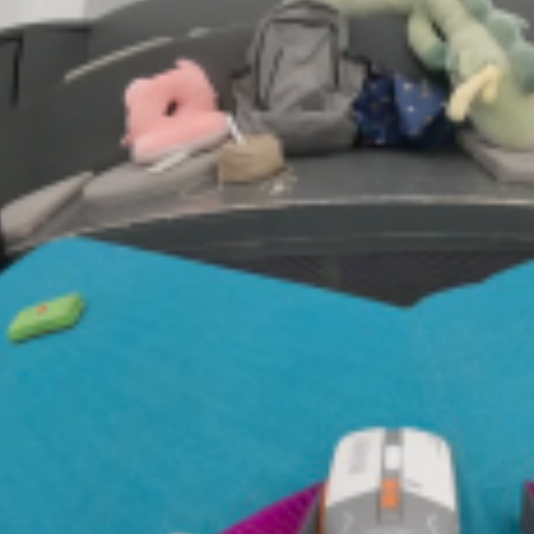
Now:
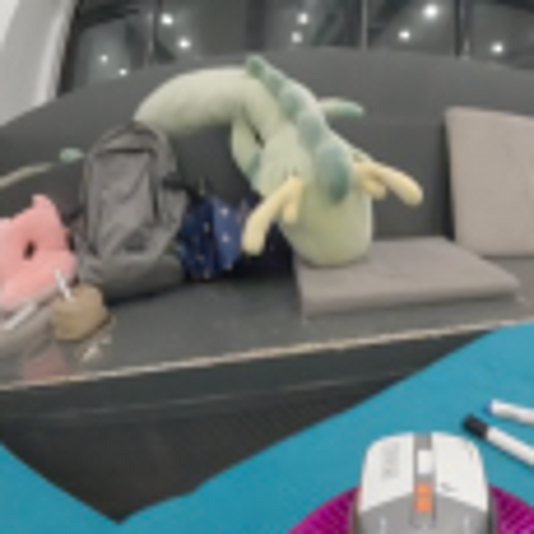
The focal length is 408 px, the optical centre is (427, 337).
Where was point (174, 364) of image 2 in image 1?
[394, 197]
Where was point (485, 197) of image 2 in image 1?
out of view
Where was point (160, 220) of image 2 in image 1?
[339, 86]
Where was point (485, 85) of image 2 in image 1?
out of view
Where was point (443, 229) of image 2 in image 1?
out of view
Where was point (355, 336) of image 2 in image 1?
out of view
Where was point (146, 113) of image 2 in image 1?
out of view
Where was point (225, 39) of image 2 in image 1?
out of view
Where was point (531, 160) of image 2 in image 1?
out of view
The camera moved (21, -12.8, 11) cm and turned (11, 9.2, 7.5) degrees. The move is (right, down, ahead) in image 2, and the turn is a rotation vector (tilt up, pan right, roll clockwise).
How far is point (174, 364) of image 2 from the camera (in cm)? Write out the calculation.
Match in image 1: (394, 197)
Lens distortion: too large to triangulate
Depth ≈ 53.3 cm
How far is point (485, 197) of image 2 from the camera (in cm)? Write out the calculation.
Match in image 1: out of view, so can't triangulate
Depth ≈ 114.2 cm
